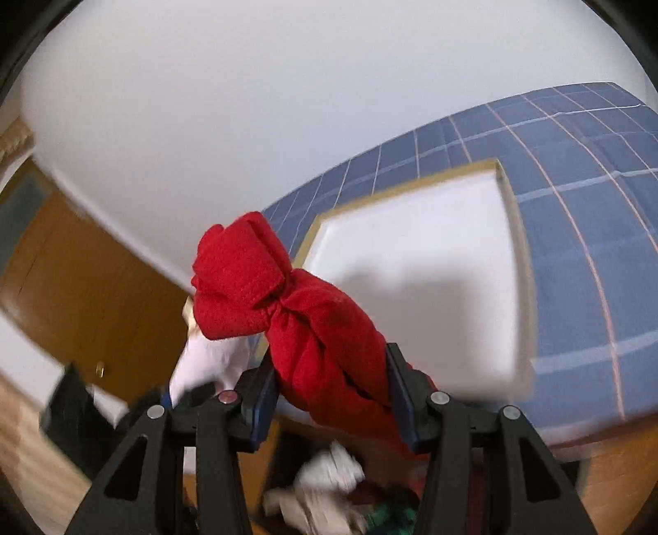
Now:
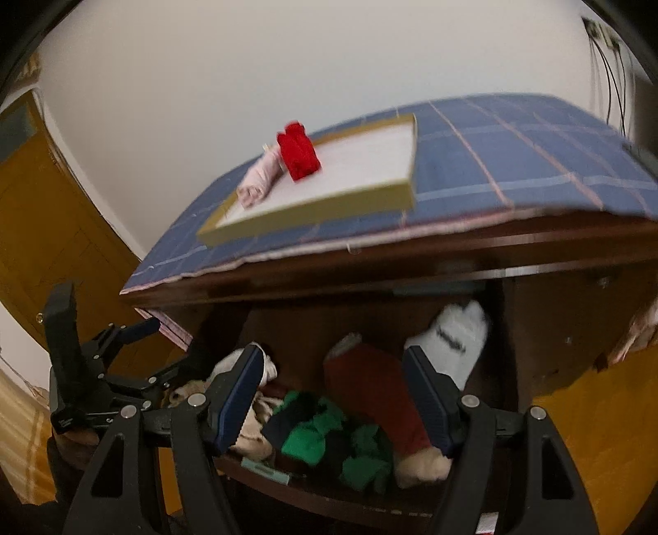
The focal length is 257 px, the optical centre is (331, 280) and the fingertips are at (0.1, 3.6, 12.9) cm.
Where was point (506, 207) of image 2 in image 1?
[620, 415]
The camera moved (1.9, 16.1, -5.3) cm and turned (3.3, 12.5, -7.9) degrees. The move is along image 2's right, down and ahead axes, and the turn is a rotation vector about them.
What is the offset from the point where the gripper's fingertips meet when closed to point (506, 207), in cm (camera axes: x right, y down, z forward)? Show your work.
Match in image 1: (620, 415)
Lens distortion: too large to triangulate
Depth by eye: about 15.5 cm
Right of the camera: about 13.3 cm
Down from the camera: about -5.5 cm
Offset = (right, down, depth) - fingertips = (13.3, -5.5, 15.5) - (0.1, 3.6, 12.9) = (13.2, -9.1, 2.6) cm
Between the fingers? no
